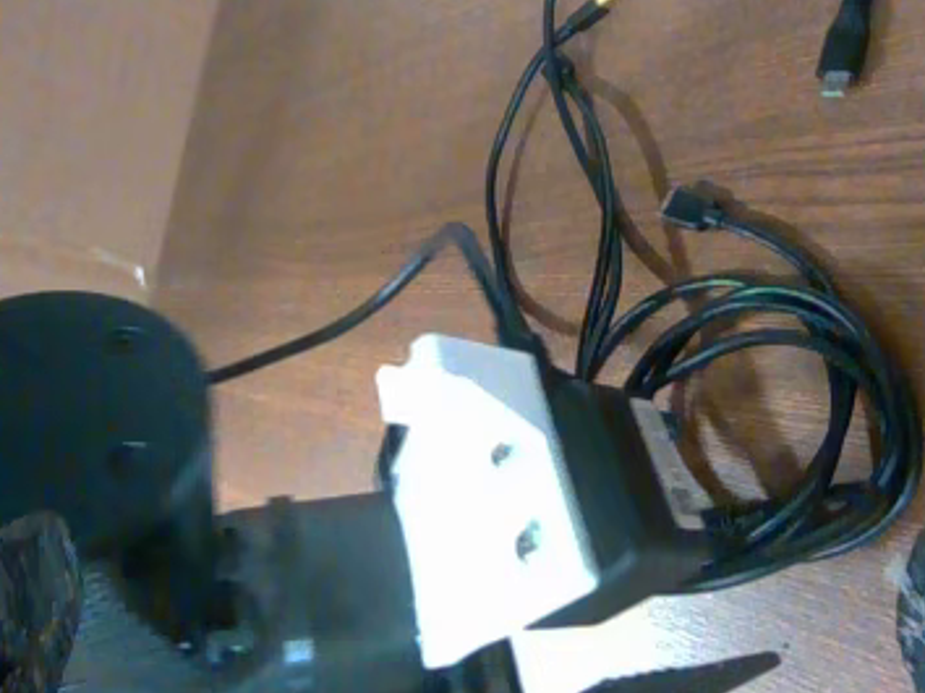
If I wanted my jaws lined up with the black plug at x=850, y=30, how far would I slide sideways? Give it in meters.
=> Right 0.129 meters
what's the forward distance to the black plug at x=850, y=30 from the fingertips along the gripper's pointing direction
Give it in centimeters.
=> 24.8 centimeters
